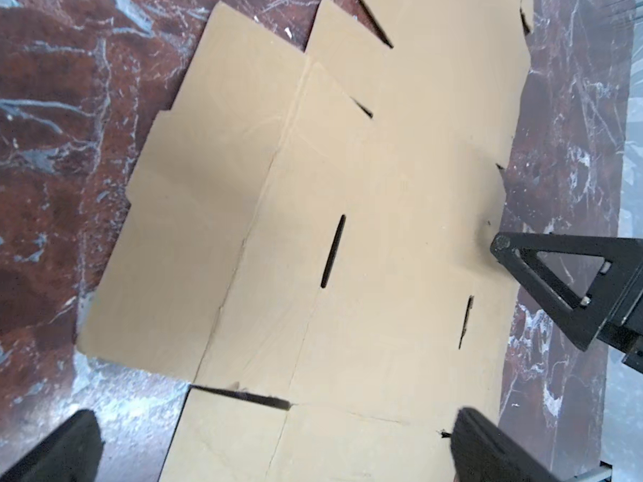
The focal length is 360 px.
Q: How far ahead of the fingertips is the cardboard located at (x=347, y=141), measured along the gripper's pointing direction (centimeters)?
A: 14.5 centimeters.
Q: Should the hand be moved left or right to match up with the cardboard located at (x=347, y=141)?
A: Right.
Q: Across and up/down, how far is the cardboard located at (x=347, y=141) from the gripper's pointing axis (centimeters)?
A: 4.2 centimeters to the right, 3.3 centimeters up.
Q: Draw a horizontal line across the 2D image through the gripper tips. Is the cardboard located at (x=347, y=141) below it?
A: No.
